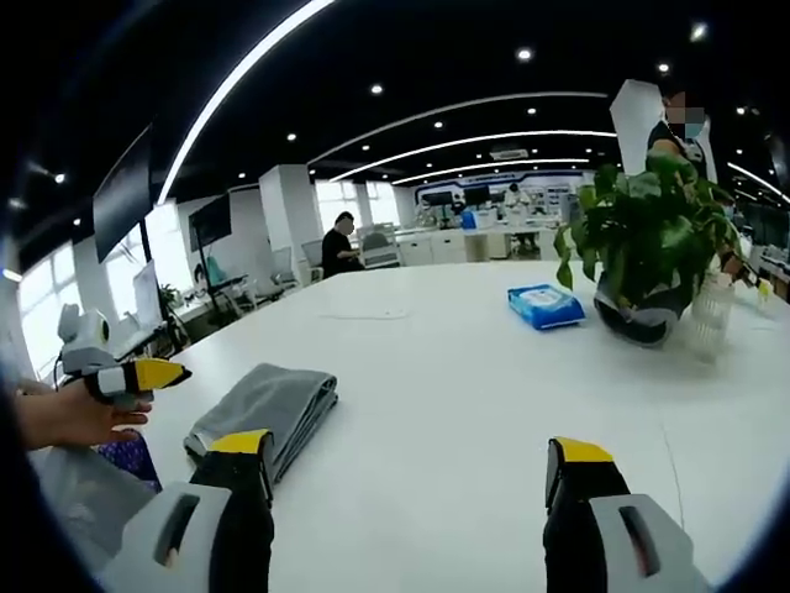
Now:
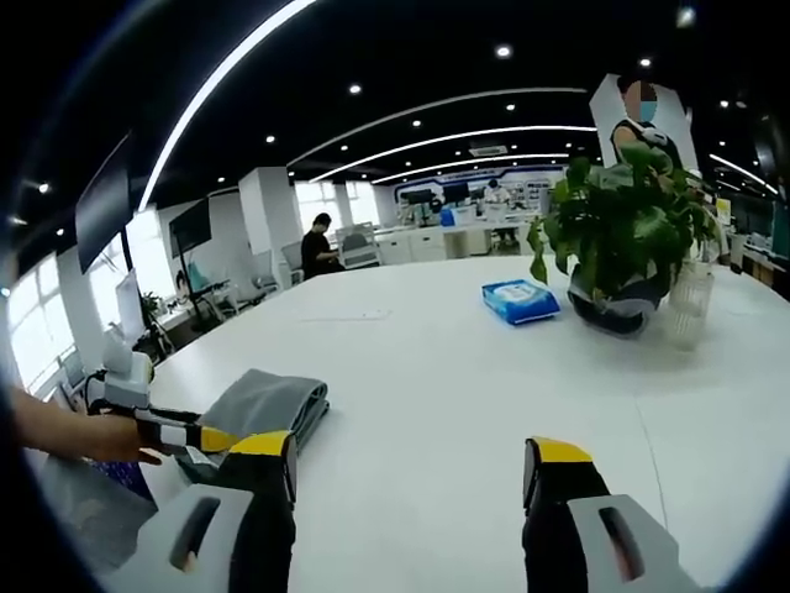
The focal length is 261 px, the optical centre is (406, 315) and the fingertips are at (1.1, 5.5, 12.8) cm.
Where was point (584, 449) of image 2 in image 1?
[606, 449]
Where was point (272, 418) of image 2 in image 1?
[281, 409]
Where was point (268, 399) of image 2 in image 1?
[278, 391]
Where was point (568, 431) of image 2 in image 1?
[590, 435]
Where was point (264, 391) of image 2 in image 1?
[274, 383]
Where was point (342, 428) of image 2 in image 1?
[350, 421]
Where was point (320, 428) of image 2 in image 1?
[328, 420]
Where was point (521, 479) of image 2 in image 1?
[543, 479]
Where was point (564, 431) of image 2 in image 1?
[586, 435]
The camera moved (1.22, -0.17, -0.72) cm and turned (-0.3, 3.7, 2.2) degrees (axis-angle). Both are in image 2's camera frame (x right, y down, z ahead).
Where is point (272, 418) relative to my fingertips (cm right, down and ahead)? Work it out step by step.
Same point in image 1: (281, 409)
Lens distortion: too large to triangulate
Depth ~ 25.8 cm
Right of the camera ~ -15.5 cm
Down from the camera ~ 11.9 cm
Offset = (right, down, depth) - fingertips = (-15.5, 11.9, 25.8) - (1.1, 5.5, 12.8) = (-16.6, 6.4, 13.0) cm
Would the fingertips close on that exact spot? no
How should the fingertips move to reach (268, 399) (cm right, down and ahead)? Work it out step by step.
Same point in image 1: (278, 391)
Lens distortion: too large to triangulate
Depth ~ 27.8 cm
Right of the camera ~ -17.0 cm
Down from the camera ~ 10.3 cm
Offset = (right, down, depth) - fingertips = (-17.0, 10.3, 27.8) - (1.1, 5.5, 12.8) = (-18.1, 4.8, 15.0) cm
Would the fingertips close on that exact spot? no
